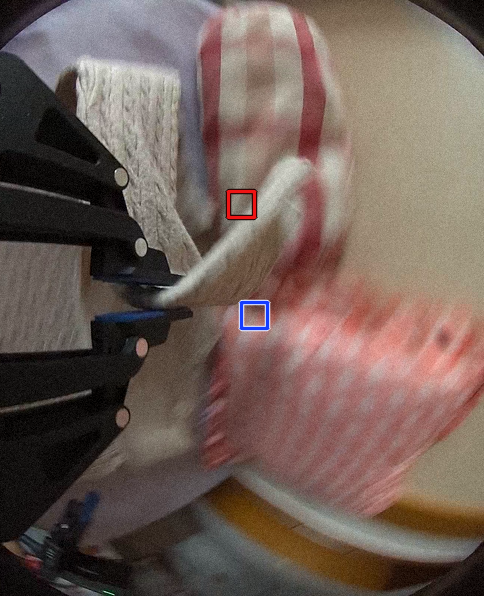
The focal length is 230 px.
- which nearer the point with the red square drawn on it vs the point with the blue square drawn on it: the point with the red square drawn on it
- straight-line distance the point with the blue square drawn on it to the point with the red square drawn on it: 13.5 cm
